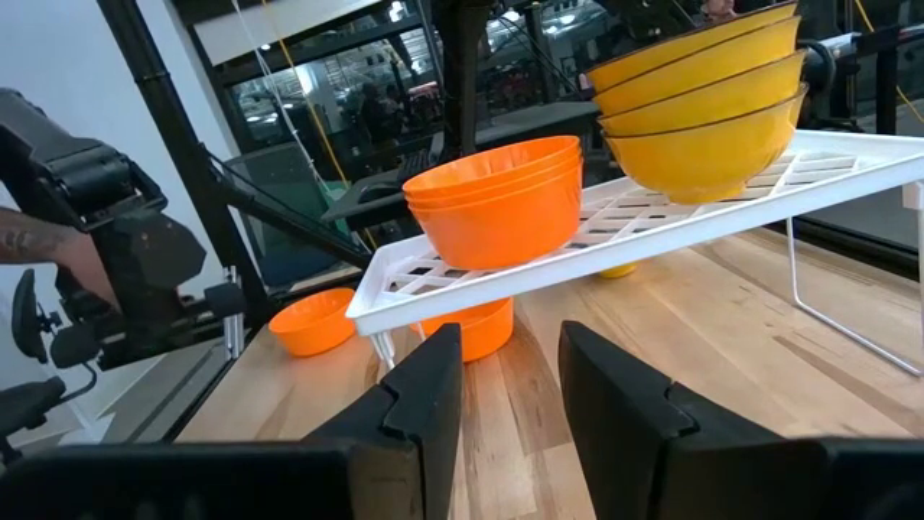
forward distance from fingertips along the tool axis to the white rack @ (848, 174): 6.6 in
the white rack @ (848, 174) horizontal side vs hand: Right
